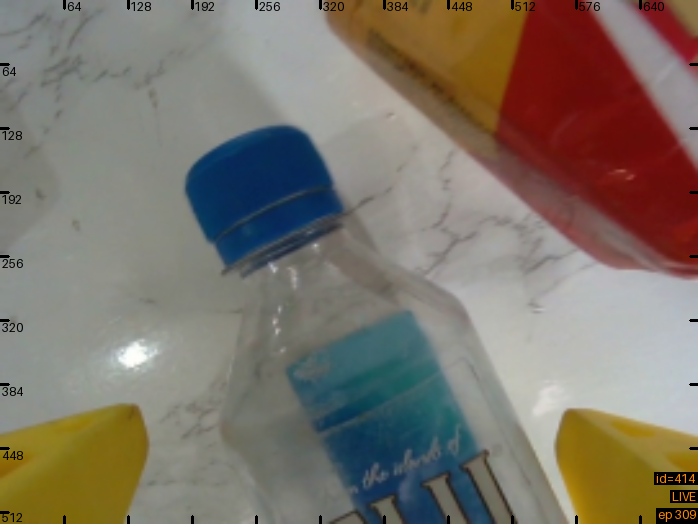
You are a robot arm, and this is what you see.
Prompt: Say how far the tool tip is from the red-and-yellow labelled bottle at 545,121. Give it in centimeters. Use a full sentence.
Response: From the fingertips, the distance to the red-and-yellow labelled bottle at 545,121 comes to 7.2 centimetres.

